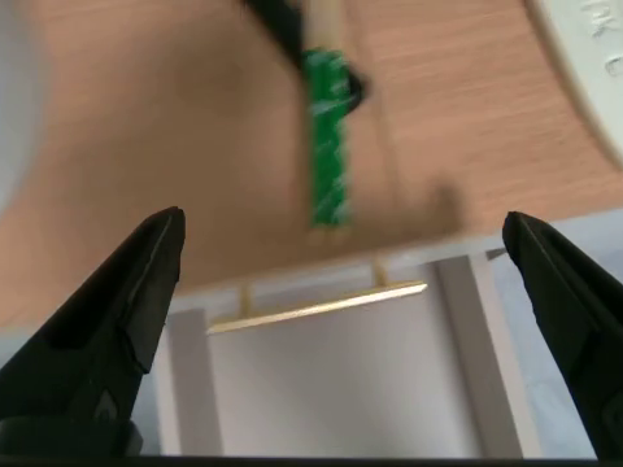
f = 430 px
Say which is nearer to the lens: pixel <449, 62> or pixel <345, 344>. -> Pixel <449, 62> sits closer.
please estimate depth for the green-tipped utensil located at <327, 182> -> 17.7 centimetres, roughly.
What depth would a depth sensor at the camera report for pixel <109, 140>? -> About 19.6 centimetres.
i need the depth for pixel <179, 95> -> Pixel <179, 95> sits about 19.8 centimetres away.
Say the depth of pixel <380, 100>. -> Looks like 19.0 centimetres.
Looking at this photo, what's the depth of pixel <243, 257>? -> Somewhere near 17.8 centimetres.
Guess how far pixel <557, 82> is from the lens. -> It's roughly 18.3 centimetres from the lens.
